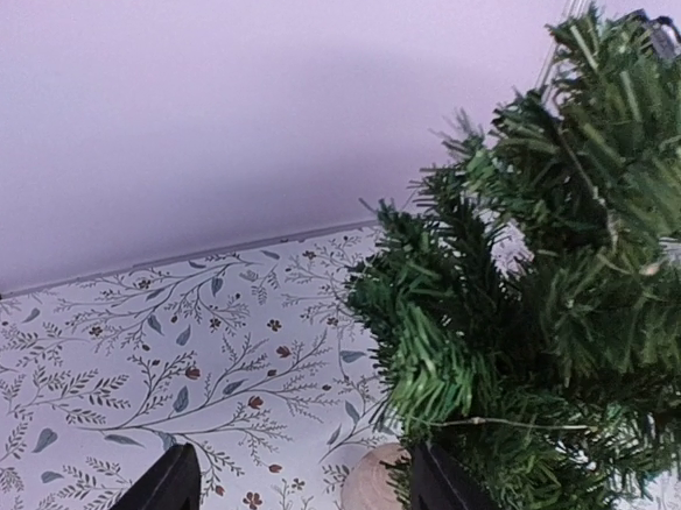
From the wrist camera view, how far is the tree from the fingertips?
The distance from the fingertips to the tree is 0.106 meters.
